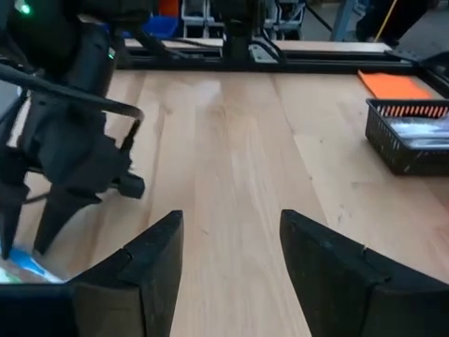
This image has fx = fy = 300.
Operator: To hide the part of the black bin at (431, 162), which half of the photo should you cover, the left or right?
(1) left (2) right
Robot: (2)
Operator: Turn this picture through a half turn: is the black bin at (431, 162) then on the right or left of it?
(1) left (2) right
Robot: (1)
